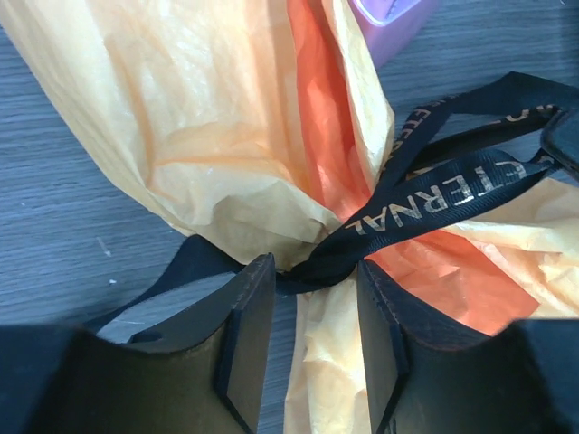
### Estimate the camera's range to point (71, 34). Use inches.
4.7 inches.

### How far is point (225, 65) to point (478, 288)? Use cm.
13.2 centimeters.

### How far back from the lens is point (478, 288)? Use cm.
15.7 centimeters.

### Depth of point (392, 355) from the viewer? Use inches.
3.0 inches.

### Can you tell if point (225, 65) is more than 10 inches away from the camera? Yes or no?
No.

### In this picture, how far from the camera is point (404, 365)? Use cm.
6.8 centimeters.

